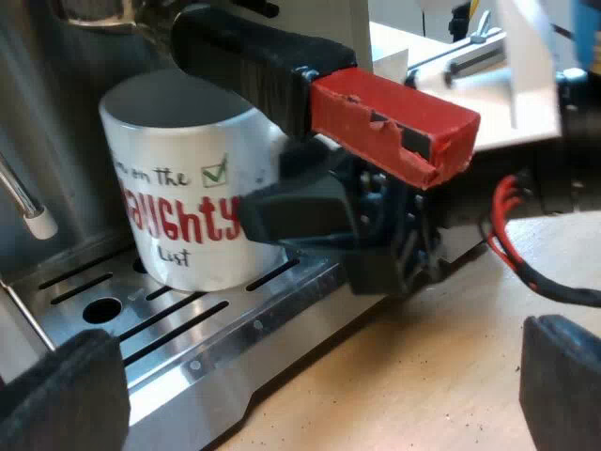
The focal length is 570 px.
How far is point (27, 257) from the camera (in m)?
0.315
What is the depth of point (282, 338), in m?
0.291
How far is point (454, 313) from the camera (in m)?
0.361
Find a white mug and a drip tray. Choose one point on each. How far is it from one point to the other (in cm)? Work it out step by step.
White mug: at (192, 147), depth ≈ 25.6 cm
Drip tray: at (199, 351), depth ≈ 27.1 cm
Difference across the image ≈ 9.5 cm
Depth difference = 27.1 - 25.6 = 1.5 cm
Total distance = √(difference across the image² + depth difference²) = √(9.5² + 1.5²) = 9.6 cm
